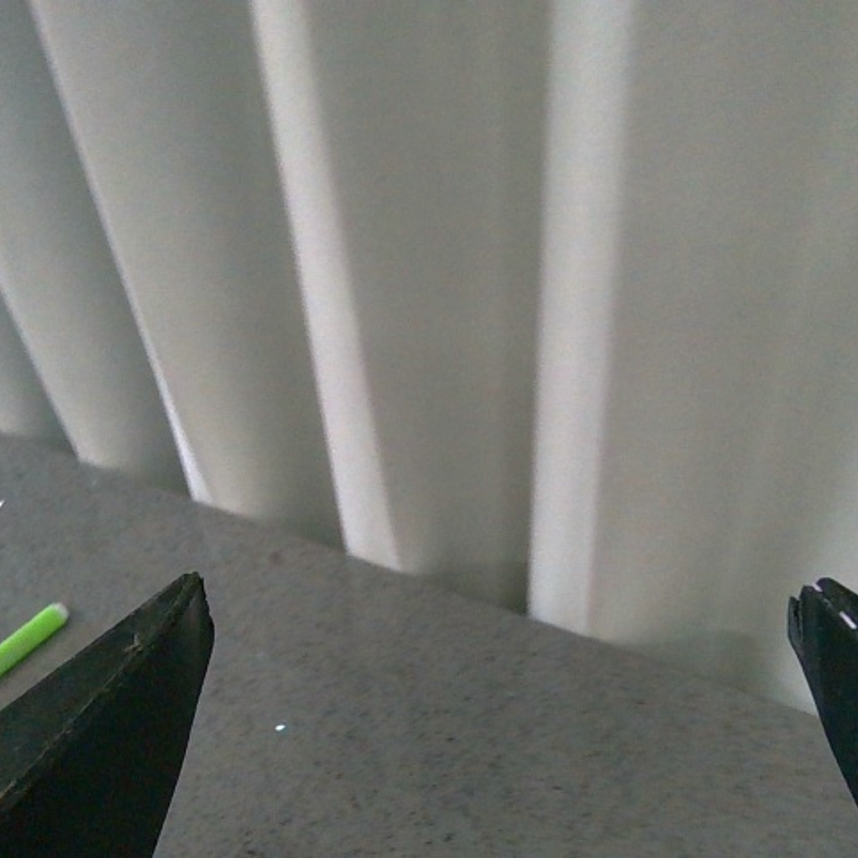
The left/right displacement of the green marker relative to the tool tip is 0.262 m left.
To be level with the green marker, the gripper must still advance 0.250 m.
